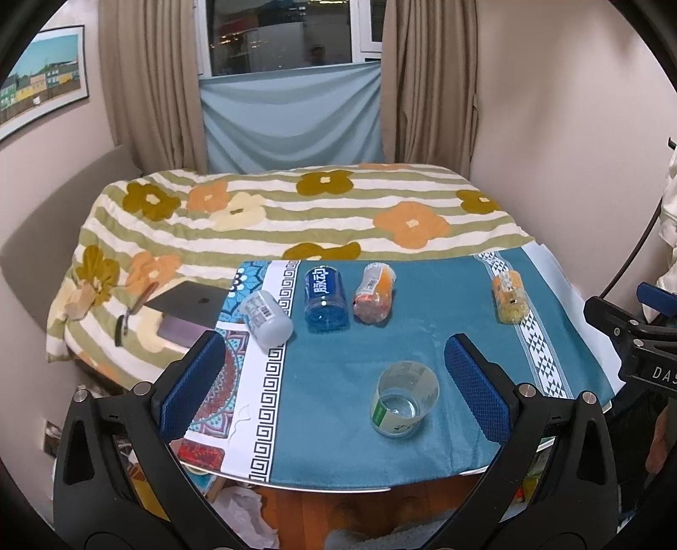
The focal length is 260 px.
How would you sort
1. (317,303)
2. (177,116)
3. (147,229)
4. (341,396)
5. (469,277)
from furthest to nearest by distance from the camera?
(177,116), (147,229), (469,277), (317,303), (341,396)

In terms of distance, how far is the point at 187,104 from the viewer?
1.095 meters

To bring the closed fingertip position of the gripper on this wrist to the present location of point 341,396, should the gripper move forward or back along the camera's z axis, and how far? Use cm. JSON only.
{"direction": "forward", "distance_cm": 18.2}

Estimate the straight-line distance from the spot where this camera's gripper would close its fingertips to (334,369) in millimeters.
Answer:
245

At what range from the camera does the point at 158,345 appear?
1.860 ft

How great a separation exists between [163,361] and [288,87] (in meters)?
1.452

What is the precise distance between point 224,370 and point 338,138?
4.807 feet

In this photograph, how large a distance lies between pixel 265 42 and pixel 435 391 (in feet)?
5.578

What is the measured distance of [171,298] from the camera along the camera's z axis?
603mm

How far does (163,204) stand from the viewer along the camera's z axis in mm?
1013

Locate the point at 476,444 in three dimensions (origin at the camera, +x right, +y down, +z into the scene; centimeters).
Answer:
(18.0, 23.7, 23.7)

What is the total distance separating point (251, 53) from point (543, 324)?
1746mm

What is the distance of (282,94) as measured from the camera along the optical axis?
1.268m

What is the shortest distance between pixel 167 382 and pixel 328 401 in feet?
0.935

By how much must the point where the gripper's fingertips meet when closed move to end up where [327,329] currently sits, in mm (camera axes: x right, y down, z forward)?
(-13, 72, 261)

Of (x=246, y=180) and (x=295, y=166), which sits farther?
(x=295, y=166)

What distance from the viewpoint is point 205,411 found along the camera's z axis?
0.934ft

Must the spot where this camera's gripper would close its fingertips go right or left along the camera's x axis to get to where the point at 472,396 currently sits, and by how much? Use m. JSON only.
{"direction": "right", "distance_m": 0.053}

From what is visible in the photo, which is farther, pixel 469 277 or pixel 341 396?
pixel 469 277

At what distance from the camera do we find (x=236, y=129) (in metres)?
1.356

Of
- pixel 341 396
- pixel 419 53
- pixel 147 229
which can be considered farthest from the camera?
pixel 419 53

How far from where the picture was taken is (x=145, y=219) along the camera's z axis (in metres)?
0.892

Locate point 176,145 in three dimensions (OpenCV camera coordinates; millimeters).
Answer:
(-927, -661, 1203)

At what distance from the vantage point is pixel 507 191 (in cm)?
107.5

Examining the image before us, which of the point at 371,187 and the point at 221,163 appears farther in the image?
the point at 221,163

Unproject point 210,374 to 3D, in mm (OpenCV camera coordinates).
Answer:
(-50, 46, 88)

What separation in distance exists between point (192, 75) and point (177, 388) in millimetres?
1583
